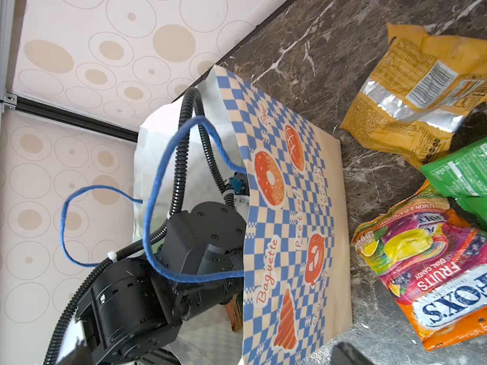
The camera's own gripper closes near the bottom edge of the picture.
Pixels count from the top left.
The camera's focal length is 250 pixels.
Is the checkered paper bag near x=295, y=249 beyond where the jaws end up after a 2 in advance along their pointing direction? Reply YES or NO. YES.
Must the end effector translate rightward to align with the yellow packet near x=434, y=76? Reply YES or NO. YES.
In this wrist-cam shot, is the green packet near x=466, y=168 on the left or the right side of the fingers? right
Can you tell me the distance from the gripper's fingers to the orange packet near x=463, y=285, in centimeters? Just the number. 33.0
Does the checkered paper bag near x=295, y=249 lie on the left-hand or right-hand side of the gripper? right
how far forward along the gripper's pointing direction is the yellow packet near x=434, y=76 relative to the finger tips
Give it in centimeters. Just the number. 25.7
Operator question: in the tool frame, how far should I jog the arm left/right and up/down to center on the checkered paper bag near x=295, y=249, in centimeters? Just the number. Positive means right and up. (8.1, -4.4)
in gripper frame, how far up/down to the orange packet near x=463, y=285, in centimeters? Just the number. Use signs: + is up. -9.8
